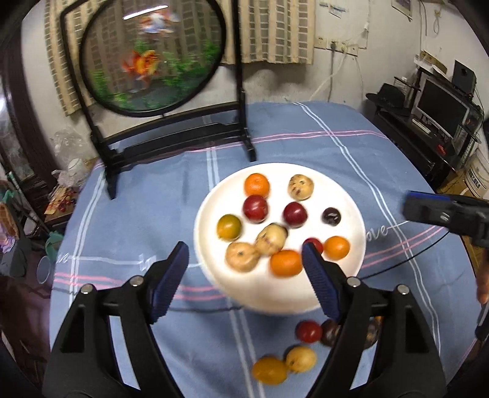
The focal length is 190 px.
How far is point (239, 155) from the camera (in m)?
0.425
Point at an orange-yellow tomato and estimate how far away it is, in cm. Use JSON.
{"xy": [336, 246], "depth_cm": 22.6}
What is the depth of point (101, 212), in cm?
31.9
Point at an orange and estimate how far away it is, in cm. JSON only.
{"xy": [257, 184], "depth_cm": 30.1}
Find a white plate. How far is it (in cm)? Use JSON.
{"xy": [262, 292], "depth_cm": 22.0}
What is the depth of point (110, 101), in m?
0.276
